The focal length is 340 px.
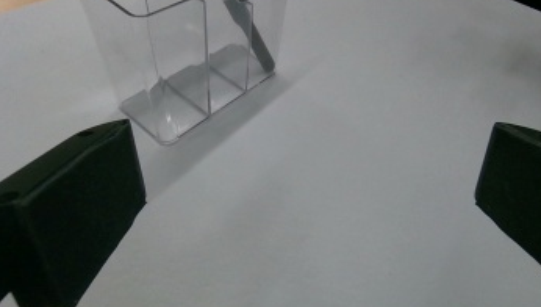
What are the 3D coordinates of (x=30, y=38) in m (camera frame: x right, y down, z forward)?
(-0.209, -0.100, 0.310)

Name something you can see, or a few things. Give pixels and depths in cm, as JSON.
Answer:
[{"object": "box", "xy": [185, 54], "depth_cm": 20.7}]

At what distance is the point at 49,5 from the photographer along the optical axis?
34.2cm

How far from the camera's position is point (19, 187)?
0.198ft

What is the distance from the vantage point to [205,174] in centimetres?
24.0

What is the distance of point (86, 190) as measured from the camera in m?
0.070

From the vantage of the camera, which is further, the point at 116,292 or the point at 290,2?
the point at 290,2

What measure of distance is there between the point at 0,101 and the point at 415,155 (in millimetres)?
320

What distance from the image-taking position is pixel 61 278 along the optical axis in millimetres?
63

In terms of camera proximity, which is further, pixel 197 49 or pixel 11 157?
pixel 11 157

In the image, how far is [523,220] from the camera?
72 mm

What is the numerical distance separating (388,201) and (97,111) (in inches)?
8.95

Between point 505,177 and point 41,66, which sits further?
point 41,66

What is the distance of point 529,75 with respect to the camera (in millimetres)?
361

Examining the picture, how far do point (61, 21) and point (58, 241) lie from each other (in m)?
0.339

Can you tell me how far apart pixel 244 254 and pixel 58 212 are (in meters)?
0.154

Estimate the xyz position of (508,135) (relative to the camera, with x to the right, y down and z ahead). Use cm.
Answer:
(5.5, -0.4, 7.5)

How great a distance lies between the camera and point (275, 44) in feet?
0.939
